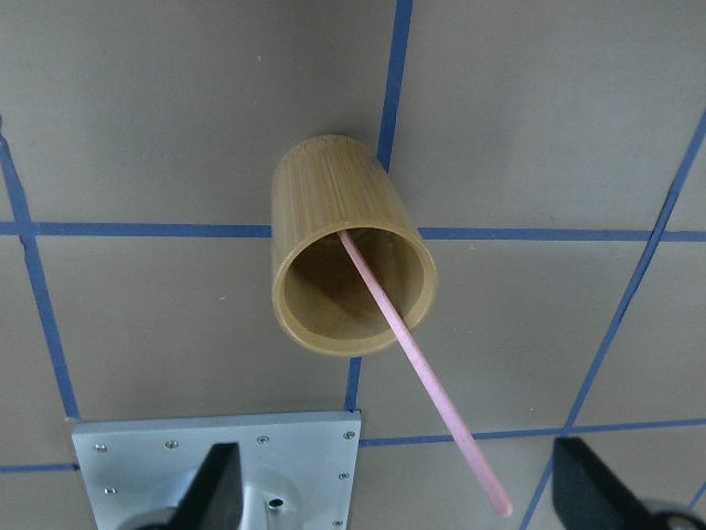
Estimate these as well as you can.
Of pixel 183,252 and the chopstick seen at 419,364, which one is farther from the camera?
pixel 183,252

Which of pixel 677,500 and pixel 611,190 is at the greater distance from the camera?
pixel 677,500

Which of pixel 320,411 and pixel 126,24 is at the greater distance from the camera?
pixel 320,411

How far does the chopstick seen at 419,364 sit from pixel 126,24?
0.249m

So how far is pixel 677,500 from pixel 183,252?
0.694m

Which is the far one, pixel 618,398 or pixel 29,324?
pixel 618,398

